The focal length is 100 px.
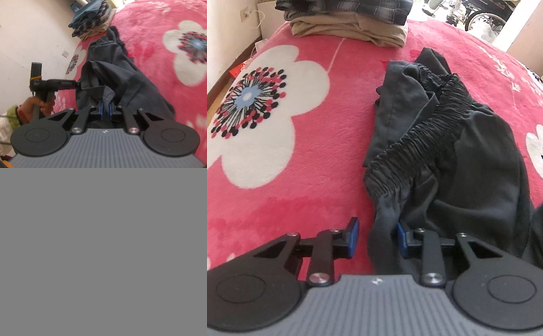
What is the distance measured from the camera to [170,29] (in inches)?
9.33

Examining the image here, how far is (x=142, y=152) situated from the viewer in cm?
3.7

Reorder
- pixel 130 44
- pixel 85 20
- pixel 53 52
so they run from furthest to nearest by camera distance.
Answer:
pixel 53 52 → pixel 85 20 → pixel 130 44

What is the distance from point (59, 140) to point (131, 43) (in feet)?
1.109

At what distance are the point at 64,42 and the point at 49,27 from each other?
32.9 cm

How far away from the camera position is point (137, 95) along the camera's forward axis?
165 mm

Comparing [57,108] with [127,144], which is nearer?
[127,144]

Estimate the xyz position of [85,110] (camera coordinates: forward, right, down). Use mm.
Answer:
(88, -19, 29)

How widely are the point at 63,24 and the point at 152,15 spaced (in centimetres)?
132.9

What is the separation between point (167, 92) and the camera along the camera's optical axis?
180mm

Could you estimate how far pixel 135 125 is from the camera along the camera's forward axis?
62 millimetres

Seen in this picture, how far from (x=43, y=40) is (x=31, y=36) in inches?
7.26

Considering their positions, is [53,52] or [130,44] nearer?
[130,44]

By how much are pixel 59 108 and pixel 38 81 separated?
23.6 cm

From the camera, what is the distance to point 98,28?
464mm

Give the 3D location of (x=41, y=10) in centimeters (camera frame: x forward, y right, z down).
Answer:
(86.0, -91.2, -97.5)

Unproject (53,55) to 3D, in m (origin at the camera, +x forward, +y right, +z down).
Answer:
(1.137, -0.697, -0.330)

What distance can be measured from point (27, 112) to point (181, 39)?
0.490 meters

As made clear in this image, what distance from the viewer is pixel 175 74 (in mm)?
183

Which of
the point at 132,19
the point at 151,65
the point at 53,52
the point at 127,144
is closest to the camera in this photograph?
the point at 127,144

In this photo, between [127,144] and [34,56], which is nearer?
[127,144]

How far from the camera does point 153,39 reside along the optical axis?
0.874ft

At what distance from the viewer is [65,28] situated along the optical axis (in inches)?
48.21
